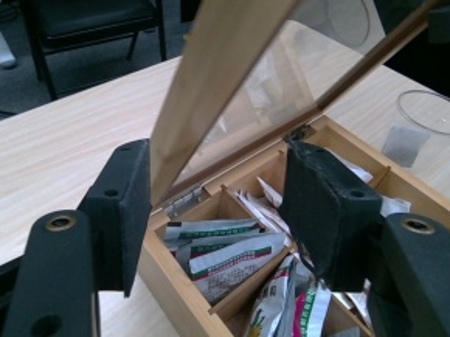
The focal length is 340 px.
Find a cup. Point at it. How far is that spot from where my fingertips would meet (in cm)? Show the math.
Where the fingertips would meet: pixel (219, 173), depth ≈ 11.4 cm
Cup: pixel (416, 131), depth ≈ 32.1 cm
Ahead = object depth - fingertip depth = 32.1 - 11.4 = 20.7 cm
Right of the fingertips ≈ 20.7 cm
Down from the fingertips ≈ -2.6 cm
Total distance = √(ahead² + right² + down²) = √(20.7² + 20.7² + (-2.6)²) = 29.4 cm
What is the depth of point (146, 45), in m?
1.720
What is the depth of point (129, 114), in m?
0.441
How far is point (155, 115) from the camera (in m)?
0.442
